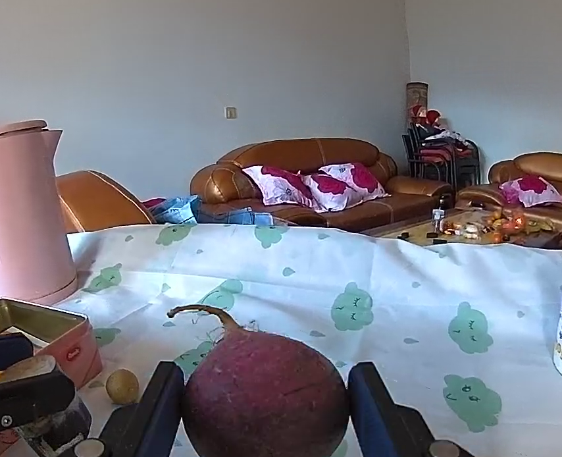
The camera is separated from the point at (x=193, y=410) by 10.0 cm.
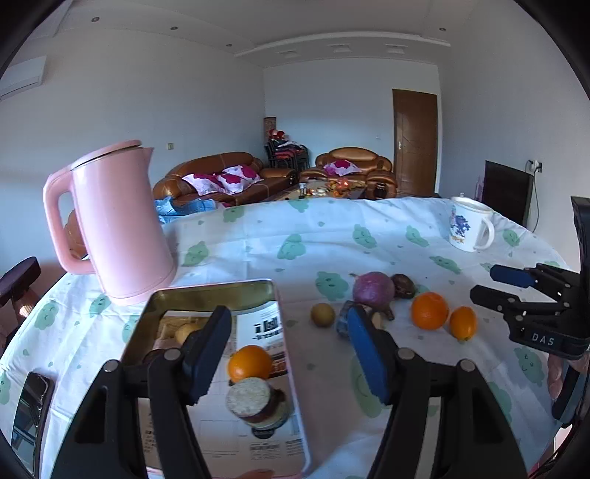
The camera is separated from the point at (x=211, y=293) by 24.6 cm.
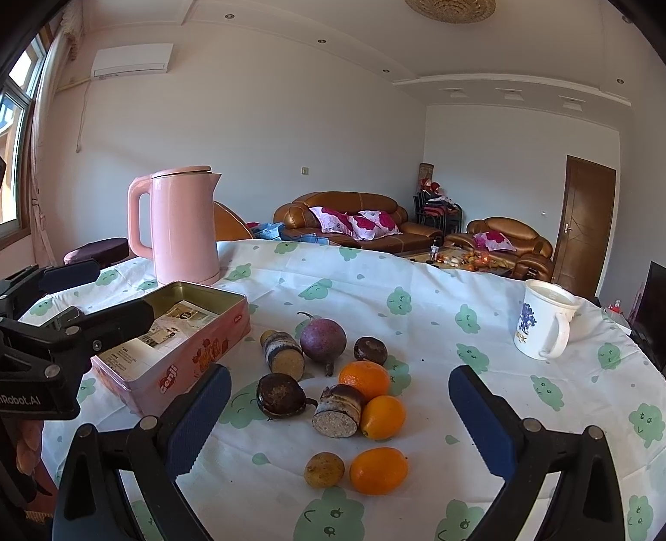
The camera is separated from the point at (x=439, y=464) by 15.5 cm.
